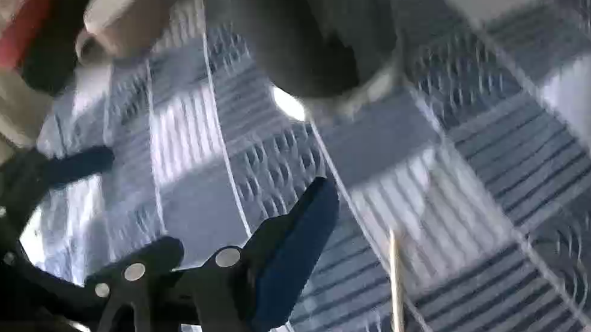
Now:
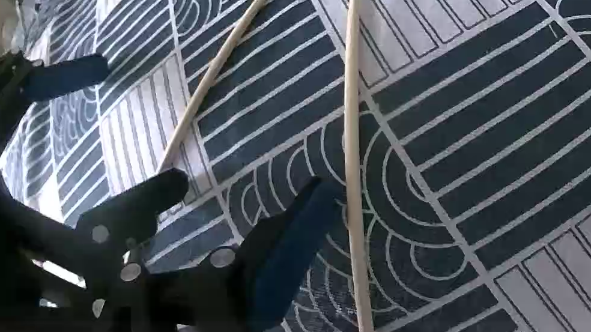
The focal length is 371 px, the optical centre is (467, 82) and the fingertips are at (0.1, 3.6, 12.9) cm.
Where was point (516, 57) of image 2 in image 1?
[501, 276]
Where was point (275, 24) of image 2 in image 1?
[339, 246]
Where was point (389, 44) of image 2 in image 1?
[418, 264]
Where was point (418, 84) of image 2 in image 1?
[439, 292]
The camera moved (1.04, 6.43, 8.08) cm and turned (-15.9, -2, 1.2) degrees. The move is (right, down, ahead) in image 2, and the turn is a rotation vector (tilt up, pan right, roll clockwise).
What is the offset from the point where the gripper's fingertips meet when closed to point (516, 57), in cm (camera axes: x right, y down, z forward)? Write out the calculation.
In image 1: (501, 276)
Lens distortion: too large to triangulate
Estimated depth: about 13.3 cm
Right of the camera = (x - centre x) * depth / focal length = (516 - 467) * 13.3 / 371 = 1.8 cm
Down from the camera = (y - centre y) * depth / focal length = (57 - 82) * 13.3 / 371 = -0.9 cm
From the fingertips = (right, down, depth) - fingertips = (1.8, -0.9, 13.3) - (0.1, 3.6, 12.9) = (1.7, -4.5, 0.4) cm
Would the fingertips close on that exact spot? no
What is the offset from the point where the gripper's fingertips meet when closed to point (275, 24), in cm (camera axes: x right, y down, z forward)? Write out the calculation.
In image 1: (339, 246)
Lens distortion: too large to triangulate
Estimated depth: about 14.1 cm
Right of the camera: about -8.1 cm
Down from the camera: about -2.4 cm
From the fingertips = (right, down, depth) - fingertips = (-8.1, -2.4, 14.1) - (0.1, 3.6, 12.9) = (-8.2, -6.0, 1.2) cm
Would the fingertips close on that exact spot? no
